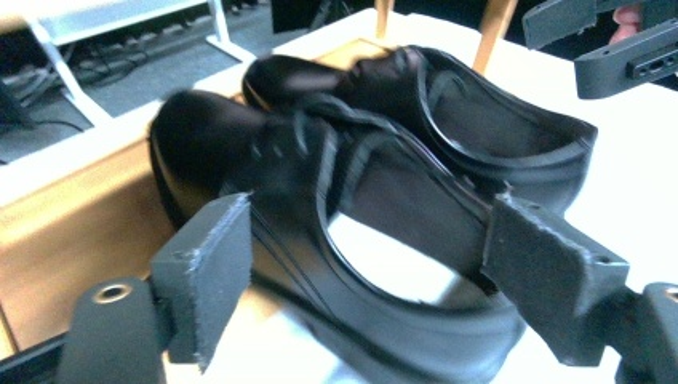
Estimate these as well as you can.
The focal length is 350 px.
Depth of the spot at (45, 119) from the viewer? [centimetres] 158.7 cm
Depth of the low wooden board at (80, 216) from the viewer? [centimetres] 25.3 cm
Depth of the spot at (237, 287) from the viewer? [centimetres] 8.6 cm
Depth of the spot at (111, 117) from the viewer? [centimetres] 152.0 cm
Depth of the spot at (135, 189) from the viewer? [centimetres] 27.2 cm
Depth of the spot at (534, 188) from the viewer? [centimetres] 17.6 cm
